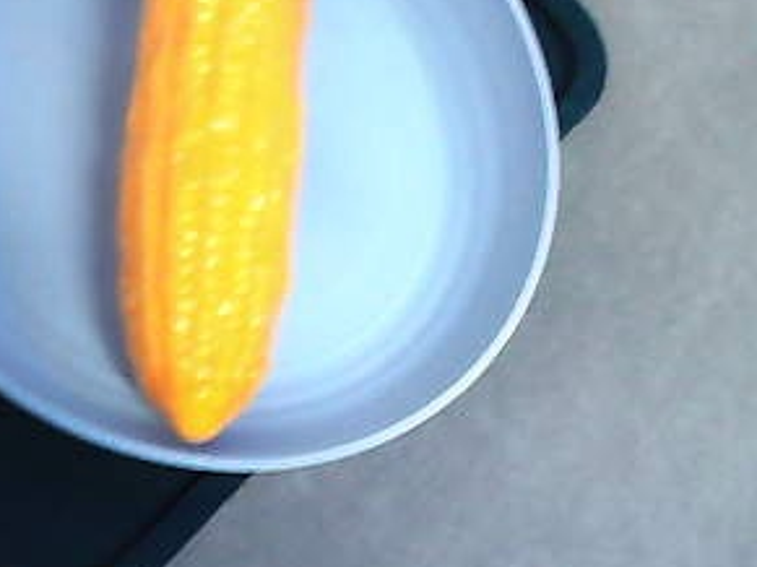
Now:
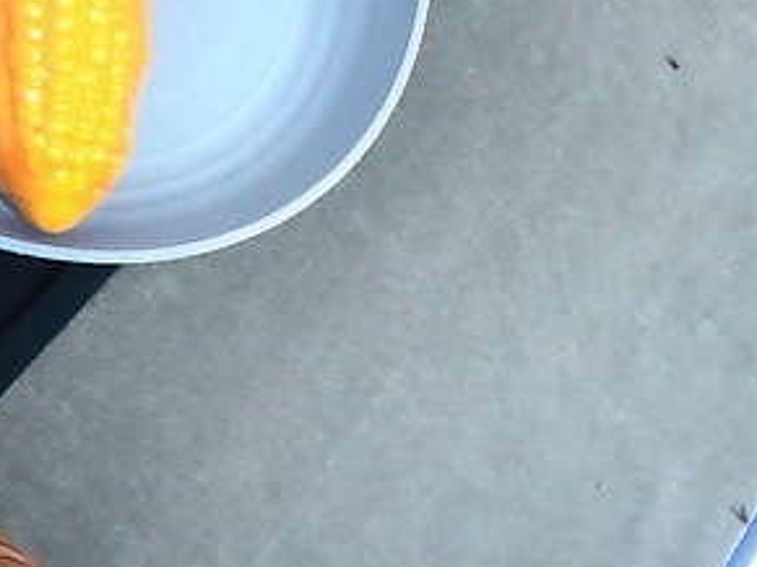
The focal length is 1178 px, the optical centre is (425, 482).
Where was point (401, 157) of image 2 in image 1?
[525, 359]
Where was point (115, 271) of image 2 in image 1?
[251, 476]
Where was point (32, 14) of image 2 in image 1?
[182, 254]
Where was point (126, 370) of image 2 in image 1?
[258, 562]
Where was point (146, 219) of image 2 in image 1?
[283, 426]
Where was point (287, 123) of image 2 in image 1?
[417, 334]
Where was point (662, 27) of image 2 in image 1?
out of view
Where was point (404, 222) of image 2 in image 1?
[526, 420]
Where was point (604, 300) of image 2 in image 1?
[725, 493]
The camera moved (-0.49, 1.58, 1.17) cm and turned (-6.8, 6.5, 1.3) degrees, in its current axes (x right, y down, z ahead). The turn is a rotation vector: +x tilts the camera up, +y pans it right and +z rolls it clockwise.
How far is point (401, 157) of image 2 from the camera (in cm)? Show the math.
In image 1: (525, 359)
Lens distortion: small
Corrected for the turn = (525, 359) rotated by (6.8, -6.5, -1.3) degrees = (387, 215)
Parallax in y = 215 − 157 = 58 px
Pixels from centre = 215 − 482 = -267 px
Depth = (focal length × move down − pixels from centre × move ahead) / parallax = (1178 × 1.58 − (-267) × 1.17) / 58 = (1861.24 − (-312.39)) / 58 = 2173.63 / 58 = 37.5 cm
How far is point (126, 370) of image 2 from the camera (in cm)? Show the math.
In image 1: (258, 562)
Lens distortion: small
Corrected for the turn = (258, 562) rotated by (6.8, -6.5, -1.3) degrees = (119, 428)
Parallax in y = 428 − 370 = 58 px
Pixels from centre = 428 − 482 = -54 px
Depth = (focal length × move down − pixels from centre × move ahead) / parallax = (1178 × 1.58 − (-54) × 1.17) / 58 = (1861.24 − (-63.18)) / 58 = 1924.42 / 58 = 33.2 cm
